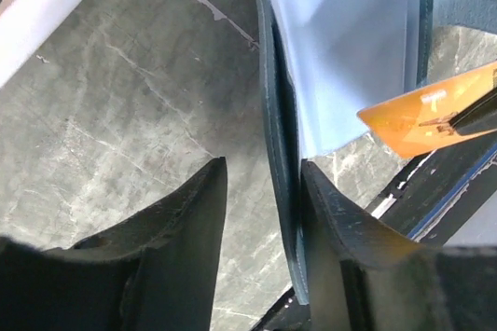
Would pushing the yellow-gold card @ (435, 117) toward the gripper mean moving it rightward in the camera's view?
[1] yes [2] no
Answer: 2
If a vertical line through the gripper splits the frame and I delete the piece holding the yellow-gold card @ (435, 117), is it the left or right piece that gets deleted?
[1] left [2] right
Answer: 2
